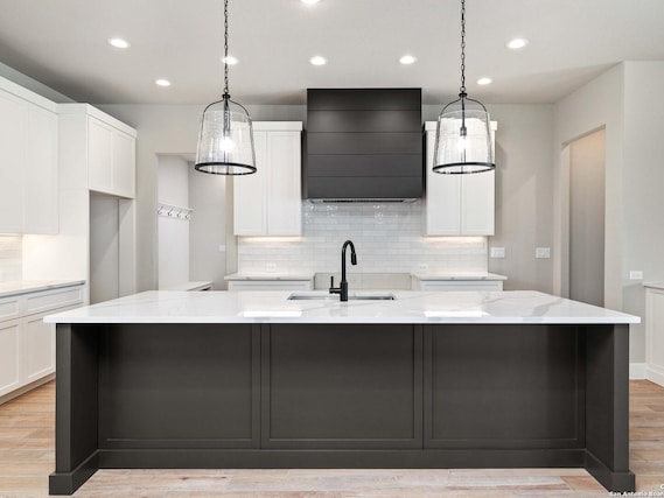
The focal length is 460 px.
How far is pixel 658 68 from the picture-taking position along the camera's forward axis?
13.5ft

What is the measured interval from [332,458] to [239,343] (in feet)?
2.58

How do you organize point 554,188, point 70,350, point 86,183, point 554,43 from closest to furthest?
point 70,350, point 554,43, point 86,183, point 554,188

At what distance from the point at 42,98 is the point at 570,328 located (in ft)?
15.0

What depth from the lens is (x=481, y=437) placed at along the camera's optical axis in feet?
8.13

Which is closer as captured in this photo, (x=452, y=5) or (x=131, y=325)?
(x=131, y=325)

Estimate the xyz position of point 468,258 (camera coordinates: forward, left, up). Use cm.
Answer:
(542, -160, -11)

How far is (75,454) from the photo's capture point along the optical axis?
2.30 meters

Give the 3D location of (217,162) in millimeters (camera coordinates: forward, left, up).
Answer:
(2480, 609, 460)

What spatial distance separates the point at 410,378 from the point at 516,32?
274cm

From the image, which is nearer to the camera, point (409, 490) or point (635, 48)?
point (409, 490)

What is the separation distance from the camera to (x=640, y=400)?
3.62 meters

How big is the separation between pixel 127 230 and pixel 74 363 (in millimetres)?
3375

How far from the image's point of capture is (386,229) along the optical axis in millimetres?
5428

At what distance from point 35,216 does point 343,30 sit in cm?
308

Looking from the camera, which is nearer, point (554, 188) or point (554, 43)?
point (554, 43)

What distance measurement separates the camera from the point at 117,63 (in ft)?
13.7

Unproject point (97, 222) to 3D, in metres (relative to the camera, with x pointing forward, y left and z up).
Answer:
(5.37, 2.70, 0.31)

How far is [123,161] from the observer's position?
511 centimetres

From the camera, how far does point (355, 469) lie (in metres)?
2.47

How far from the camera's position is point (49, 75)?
4482 mm

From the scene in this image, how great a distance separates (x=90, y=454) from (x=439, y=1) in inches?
134

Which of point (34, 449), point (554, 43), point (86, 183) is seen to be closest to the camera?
point (34, 449)
